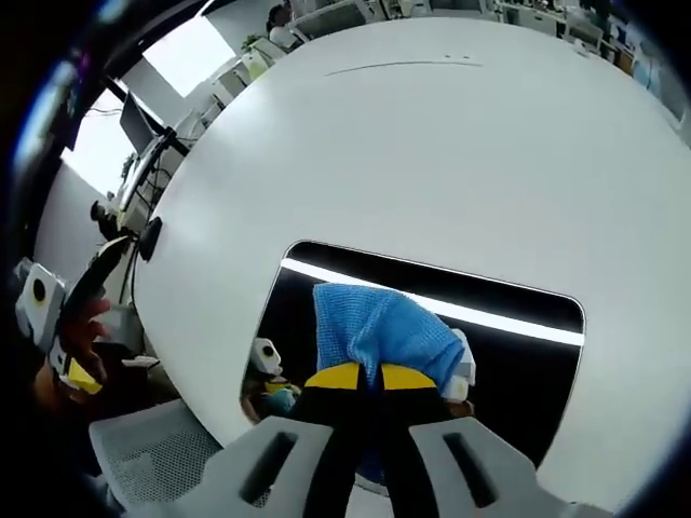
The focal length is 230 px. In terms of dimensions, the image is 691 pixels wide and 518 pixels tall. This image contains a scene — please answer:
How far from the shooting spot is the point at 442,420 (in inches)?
2.38

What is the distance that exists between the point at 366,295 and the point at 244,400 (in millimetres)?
146

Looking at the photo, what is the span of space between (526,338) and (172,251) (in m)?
0.457

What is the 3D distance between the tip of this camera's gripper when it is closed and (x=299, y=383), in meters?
0.062

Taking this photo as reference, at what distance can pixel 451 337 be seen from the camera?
10.5cm

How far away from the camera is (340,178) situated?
0.654ft

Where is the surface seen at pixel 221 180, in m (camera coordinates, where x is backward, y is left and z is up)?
(-0.292, 0.210, 0.128)

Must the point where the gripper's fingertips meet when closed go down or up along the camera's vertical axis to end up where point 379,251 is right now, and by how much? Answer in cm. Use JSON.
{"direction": "up", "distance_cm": 6.3}

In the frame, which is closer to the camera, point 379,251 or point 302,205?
point 379,251

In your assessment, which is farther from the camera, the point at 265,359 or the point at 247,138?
the point at 247,138

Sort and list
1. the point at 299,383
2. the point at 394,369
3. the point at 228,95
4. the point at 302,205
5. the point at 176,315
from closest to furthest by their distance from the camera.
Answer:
the point at 394,369 → the point at 299,383 → the point at 302,205 → the point at 176,315 → the point at 228,95

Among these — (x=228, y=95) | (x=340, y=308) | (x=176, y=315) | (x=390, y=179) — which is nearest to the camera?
(x=340, y=308)

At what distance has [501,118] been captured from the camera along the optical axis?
167mm

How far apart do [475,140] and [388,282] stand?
15.5 cm

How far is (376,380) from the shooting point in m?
0.097

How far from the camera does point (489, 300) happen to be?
0.398 ft

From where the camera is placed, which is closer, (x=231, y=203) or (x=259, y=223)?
(x=259, y=223)

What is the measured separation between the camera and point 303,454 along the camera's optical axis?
0.044m

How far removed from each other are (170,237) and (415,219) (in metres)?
0.418

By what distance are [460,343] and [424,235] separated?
7.9 centimetres

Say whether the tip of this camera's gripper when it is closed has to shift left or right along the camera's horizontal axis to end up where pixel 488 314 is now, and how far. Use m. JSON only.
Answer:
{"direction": "right", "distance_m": 0.068}

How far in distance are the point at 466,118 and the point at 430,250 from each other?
0.522 feet

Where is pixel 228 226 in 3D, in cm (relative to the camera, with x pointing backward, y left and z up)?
(-23.9, 15.4, 4.4)

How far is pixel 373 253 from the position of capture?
16.1cm

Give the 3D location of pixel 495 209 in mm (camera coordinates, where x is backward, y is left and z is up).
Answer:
(-142, -101, 39)

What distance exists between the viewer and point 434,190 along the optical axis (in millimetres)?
163

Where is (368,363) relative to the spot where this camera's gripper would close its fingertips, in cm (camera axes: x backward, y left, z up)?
(2.5, 0.6, 0.7)
